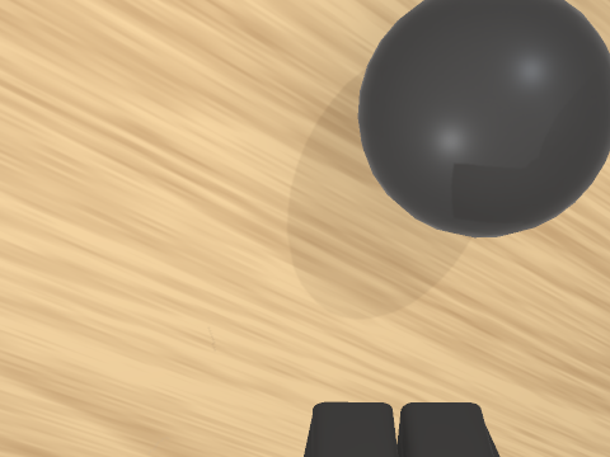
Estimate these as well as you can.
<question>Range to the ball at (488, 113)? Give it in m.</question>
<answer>0.118</answer>
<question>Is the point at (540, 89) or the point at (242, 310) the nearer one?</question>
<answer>point at (540, 89)</answer>
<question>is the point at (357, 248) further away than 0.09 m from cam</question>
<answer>yes</answer>
